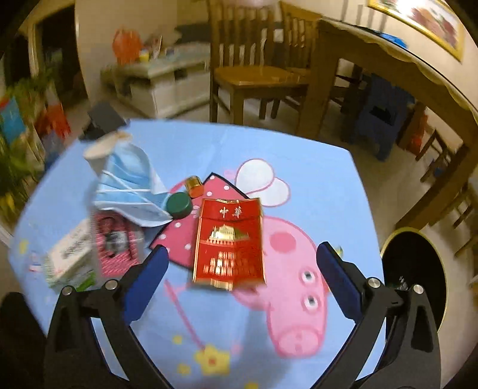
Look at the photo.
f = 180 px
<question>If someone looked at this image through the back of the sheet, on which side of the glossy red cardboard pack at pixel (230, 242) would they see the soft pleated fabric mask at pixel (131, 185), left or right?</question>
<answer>right</answer>
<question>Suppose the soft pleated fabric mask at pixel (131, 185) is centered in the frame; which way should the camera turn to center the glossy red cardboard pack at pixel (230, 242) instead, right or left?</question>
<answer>right</answer>
